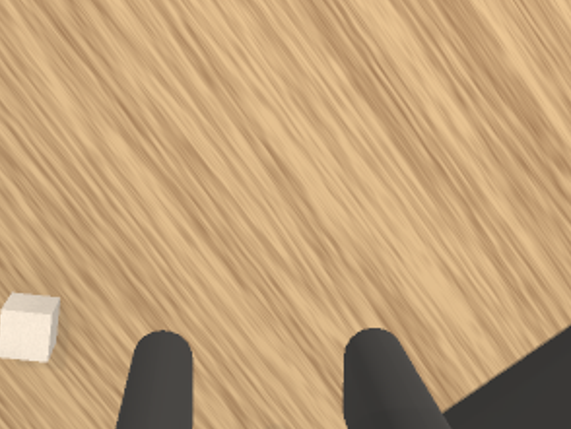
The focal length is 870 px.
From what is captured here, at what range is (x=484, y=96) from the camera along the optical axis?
31.3cm

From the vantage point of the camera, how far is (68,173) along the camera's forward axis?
0.31 meters

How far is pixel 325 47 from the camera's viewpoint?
0.30 meters

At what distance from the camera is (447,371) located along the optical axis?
13.32 inches

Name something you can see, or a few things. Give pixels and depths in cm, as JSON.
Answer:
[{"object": "block", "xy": [28, 327], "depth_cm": 30.2}]

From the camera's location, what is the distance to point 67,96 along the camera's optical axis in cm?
30.0

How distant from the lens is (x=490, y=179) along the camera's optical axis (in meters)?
0.32

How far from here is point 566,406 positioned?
0.53m

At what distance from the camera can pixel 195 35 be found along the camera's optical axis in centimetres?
29.9

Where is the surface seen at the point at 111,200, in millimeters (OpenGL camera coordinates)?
(-62, 5, -311)
